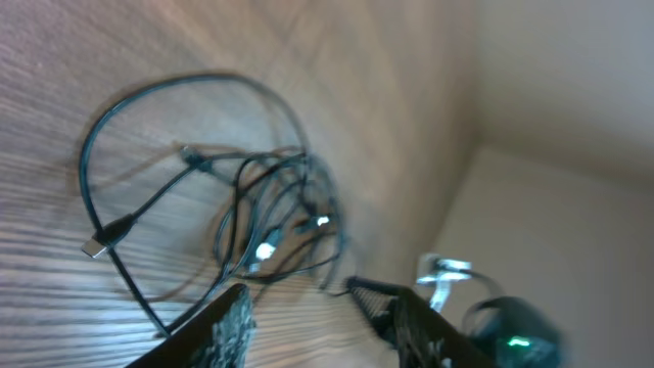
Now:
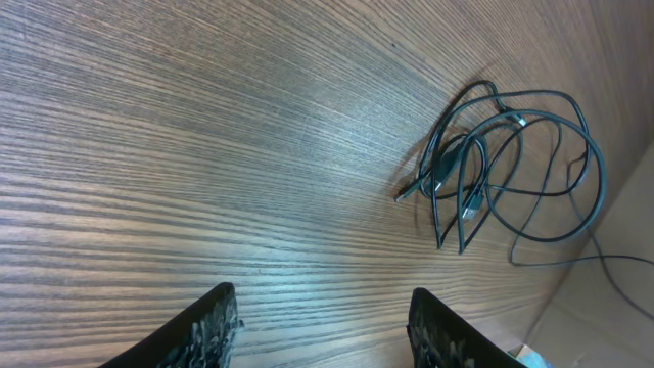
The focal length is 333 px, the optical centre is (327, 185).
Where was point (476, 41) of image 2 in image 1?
[350, 135]
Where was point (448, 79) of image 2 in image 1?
[332, 159]
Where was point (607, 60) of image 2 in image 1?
[425, 150]
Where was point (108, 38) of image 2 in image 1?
[125, 125]
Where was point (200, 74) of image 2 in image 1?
[178, 151]
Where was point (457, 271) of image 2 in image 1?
[331, 305]
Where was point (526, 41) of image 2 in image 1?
[379, 136]
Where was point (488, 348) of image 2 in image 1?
on the gripper
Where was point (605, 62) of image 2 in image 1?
[424, 151]
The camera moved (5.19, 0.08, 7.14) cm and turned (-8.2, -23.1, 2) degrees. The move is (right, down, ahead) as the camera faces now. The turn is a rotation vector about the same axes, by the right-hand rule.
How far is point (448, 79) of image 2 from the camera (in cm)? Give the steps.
In image 1: (332, 159)
Lens distortion: small
With the camera's turn undone = (332, 159) rotated by (8.2, 23.1, -2) degrees = (475, 102)
Disparity in x = 475 - 448 = 27 px
Pixels from centre = 475 - 327 = 148 px
Depth = (focal length * move right - pixels from centre * move ahead) / disparity = (333 * 5.19 - 148 * 7.14) / 27 = (1728.27 - 1056.72) / 27 = 671.55 / 27 = 24.9 cm
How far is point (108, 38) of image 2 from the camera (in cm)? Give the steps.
In image 1: (125, 125)
Lens distortion: small
With the camera's turn undone = (125, 125) rotated by (8.2, 23.1, -2) degrees = (274, 90)
Disparity in x = 274 - 108 = 166 px
Pixels from centre = 274 - 327 = -53 px
Depth = (focal length * move right - pixels from centre * move ahead) / disparity = (333 * 5.19 - (-53) * 7.14) / 166 = (1728.27 - (-378.42)) / 166 = 2106.69 / 166 = 12.7 cm
